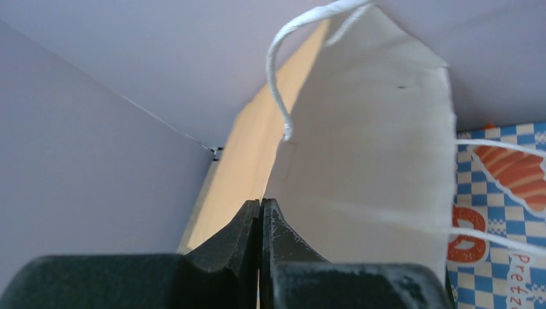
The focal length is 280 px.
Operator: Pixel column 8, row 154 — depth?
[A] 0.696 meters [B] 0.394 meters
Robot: B
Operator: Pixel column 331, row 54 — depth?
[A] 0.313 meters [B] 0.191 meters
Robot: B
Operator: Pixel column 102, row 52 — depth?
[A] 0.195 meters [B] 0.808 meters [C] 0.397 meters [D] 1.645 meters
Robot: C
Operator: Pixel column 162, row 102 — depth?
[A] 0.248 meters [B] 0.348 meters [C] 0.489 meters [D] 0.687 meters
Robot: C
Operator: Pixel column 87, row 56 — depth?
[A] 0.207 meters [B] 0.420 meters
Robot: B
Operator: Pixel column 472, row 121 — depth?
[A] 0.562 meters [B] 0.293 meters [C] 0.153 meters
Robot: B
